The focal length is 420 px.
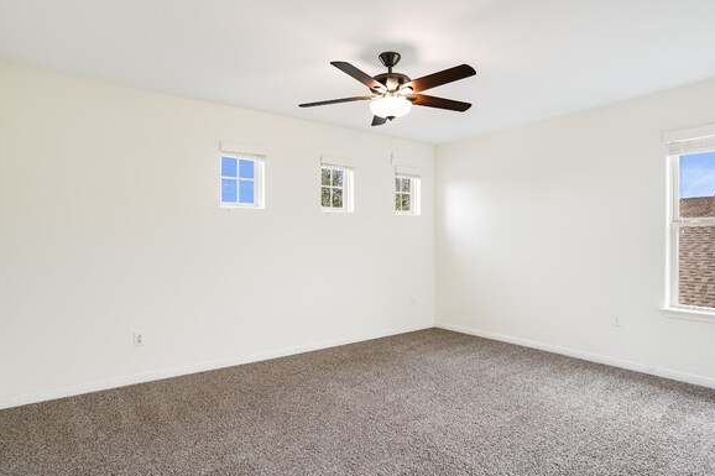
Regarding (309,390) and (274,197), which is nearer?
(309,390)

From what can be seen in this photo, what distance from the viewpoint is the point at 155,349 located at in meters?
3.78

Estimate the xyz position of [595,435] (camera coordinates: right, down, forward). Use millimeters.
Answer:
(1510, 1253, 2614)

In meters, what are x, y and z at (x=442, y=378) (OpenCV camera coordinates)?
(0.76, 1.25, 3.71)

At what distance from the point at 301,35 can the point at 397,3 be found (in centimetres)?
70

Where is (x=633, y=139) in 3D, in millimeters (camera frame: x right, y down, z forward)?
(2600, -930, 3827)

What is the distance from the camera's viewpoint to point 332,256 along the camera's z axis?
16.0ft

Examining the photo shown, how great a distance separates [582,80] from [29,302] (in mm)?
4732

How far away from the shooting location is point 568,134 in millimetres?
4352

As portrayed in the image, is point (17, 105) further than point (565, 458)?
Yes

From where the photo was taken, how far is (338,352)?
4.58 meters

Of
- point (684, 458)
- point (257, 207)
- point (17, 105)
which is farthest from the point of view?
point (257, 207)

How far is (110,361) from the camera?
358cm

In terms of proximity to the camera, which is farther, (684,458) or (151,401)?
(151,401)

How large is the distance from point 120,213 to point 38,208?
54cm

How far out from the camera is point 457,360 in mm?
4248

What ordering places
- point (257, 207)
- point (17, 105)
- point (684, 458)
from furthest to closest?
point (257, 207) > point (17, 105) > point (684, 458)

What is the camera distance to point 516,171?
487 centimetres

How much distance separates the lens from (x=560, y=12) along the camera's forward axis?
2.40m

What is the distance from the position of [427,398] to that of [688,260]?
103 inches

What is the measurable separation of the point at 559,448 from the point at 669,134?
2.89 meters

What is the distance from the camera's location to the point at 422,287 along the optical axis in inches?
227

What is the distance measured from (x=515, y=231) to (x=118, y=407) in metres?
4.23
